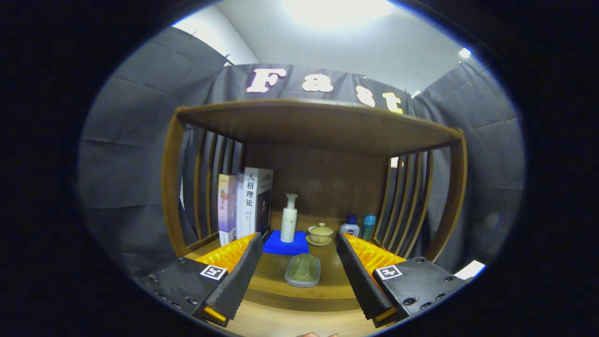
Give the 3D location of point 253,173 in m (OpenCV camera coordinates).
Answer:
(-0.117, -0.002, 0.349)

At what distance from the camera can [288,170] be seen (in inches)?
21.00

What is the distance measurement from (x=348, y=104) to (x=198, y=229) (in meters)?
0.45

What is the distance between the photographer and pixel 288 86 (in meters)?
0.98

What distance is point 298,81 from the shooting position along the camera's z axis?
99.3 cm

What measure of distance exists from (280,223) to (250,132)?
0.37 meters

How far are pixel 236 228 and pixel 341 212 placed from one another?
1.159ft

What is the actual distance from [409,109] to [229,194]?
1.66m

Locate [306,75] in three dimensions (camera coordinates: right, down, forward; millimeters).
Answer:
(31, -941, 1009)

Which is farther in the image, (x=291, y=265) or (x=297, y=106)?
(x=291, y=265)

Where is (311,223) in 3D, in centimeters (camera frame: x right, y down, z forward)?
(3.2, 20.1, 52.7)

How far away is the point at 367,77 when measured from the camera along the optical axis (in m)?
1.10

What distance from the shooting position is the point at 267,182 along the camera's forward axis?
17.27 inches

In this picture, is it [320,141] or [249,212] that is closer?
[249,212]

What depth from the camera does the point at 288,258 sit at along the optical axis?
358 mm

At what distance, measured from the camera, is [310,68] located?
1.02 m

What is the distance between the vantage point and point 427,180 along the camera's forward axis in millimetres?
265

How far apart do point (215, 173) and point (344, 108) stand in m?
0.36

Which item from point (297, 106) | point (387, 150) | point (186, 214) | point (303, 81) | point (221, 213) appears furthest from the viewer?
point (303, 81)

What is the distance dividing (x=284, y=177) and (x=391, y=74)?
71.79 inches

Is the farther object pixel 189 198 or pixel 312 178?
pixel 189 198

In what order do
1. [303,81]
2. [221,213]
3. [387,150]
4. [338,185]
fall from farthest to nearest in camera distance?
[303,81], [338,185], [387,150], [221,213]

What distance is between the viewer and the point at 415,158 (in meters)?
0.33
